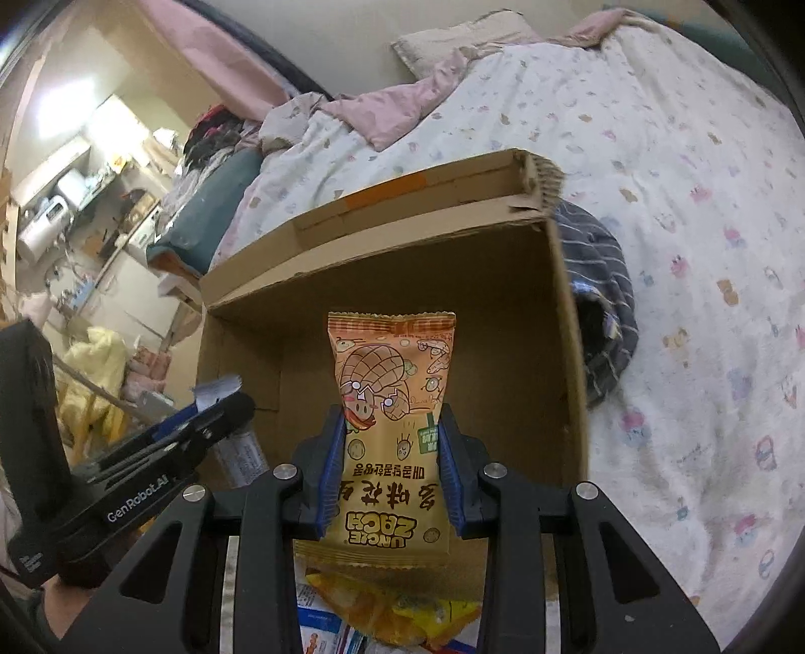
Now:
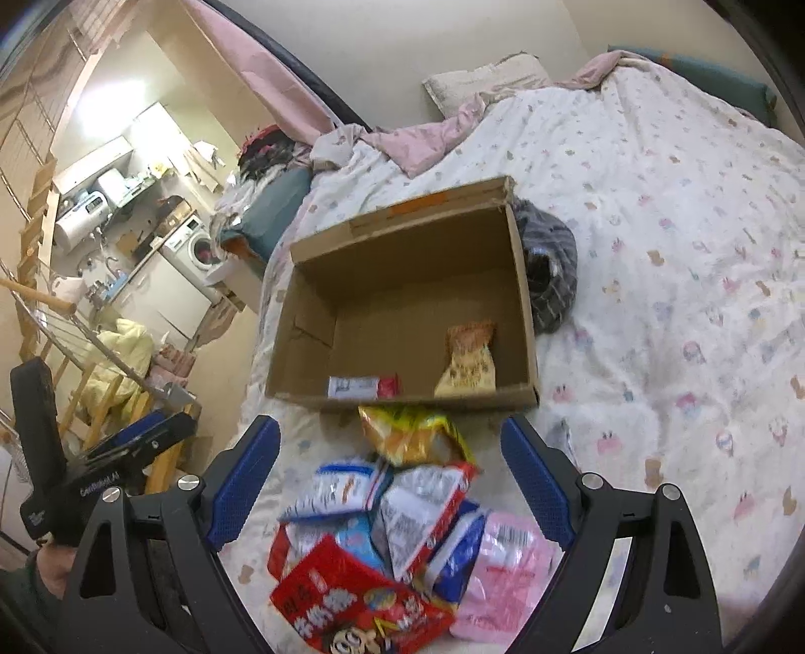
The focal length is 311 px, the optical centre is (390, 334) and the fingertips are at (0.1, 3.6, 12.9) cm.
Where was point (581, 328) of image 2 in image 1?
[635, 409]
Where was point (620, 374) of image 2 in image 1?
[677, 483]
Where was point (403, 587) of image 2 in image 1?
out of view
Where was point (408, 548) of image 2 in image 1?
out of view
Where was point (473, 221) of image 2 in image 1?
[490, 242]
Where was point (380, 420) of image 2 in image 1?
[338, 590]
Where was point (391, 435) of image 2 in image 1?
[356, 602]
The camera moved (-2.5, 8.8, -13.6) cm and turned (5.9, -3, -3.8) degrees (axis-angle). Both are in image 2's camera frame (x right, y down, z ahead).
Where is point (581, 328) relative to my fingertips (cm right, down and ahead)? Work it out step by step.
Match in image 1: (635, 409)
Lens distortion: too large to triangulate
Depth ≈ 28.8 cm
Right of the camera ≈ 20.6 cm
Down from the camera ≈ -0.7 cm
Offset = (right, down, depth) − fingertips = (20.6, -0.7, 28.8) − (0.1, 3.6, 12.9) = (20.5, -4.3, 15.9) cm
Would closing now pinch that exact spot? no
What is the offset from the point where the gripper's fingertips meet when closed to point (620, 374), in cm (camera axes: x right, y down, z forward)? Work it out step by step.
Match in image 1: (677, 483)
Lens distortion: too large to triangulate
Depth ≈ 23.7 cm
Right of the camera ≈ 22.1 cm
Down from the camera ≈ 3.8 cm
Offset = (right, down, depth) − fingertips = (22.1, 3.8, 23.7) − (0.1, 3.6, 12.9) = (22.0, 0.2, 10.8) cm
Would closing now pinch that exact spot? no
